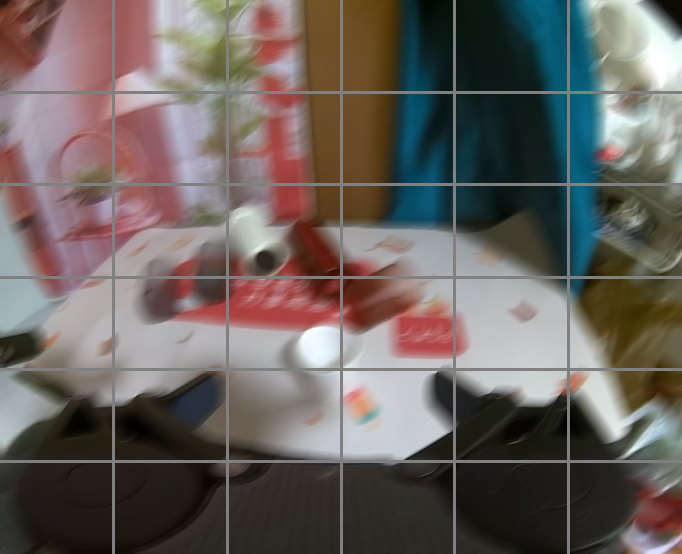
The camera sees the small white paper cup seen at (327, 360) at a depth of 361 mm.
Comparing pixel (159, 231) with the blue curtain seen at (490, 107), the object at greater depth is pixel (159, 231).
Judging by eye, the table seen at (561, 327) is 402 mm from the camera.
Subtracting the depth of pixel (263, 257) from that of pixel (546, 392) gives -192 mm.
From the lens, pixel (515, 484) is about 45 mm away.
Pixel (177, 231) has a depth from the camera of 715 mm.
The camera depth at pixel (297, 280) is 530 mm.
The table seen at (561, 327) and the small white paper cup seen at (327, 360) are 373 mm apart.
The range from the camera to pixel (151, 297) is 428 mm.
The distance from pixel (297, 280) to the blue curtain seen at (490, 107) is 448 mm.
